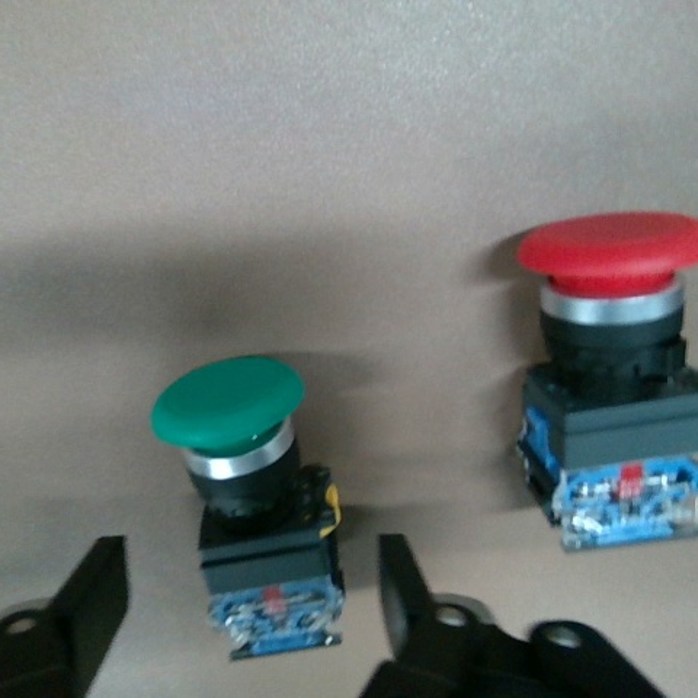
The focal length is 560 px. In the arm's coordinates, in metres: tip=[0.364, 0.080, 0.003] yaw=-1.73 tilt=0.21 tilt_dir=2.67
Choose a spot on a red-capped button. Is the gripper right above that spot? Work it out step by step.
Red-capped button: at (612, 394)
Where the gripper would land: (251, 556)
Offset right in the image ≈ 0.085 m
Offset up in the image ≈ 0.059 m
Image right, in the arm's axes = (cos(yaw), sin(yaw)) = (cos(-1.73), sin(-1.73)) = (-0.159, -0.987)
Image up, in the arm's axes = (-sin(yaw), cos(yaw)) = (0.987, -0.159)
Move = offset right * image right + offset up * image up = 0.085 * (-0.159, -0.987) + 0.059 * (0.987, -0.159) = (0.045, -0.093) m
Target = tip + move = (0.364, 0.080) + (0.045, -0.093) = (0.409, -0.013) m
Distance to move = sqrt(0.045^2 + (-0.093)^2) = 0.103 m
Lined up (within 0.02 m)? 0.103 >= 0.02, so no
